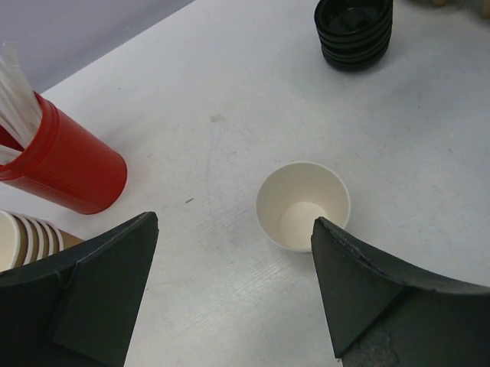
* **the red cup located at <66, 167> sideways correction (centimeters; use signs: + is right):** -20
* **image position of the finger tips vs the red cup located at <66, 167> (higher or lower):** lower
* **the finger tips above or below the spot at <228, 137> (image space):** below
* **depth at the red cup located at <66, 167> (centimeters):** 34
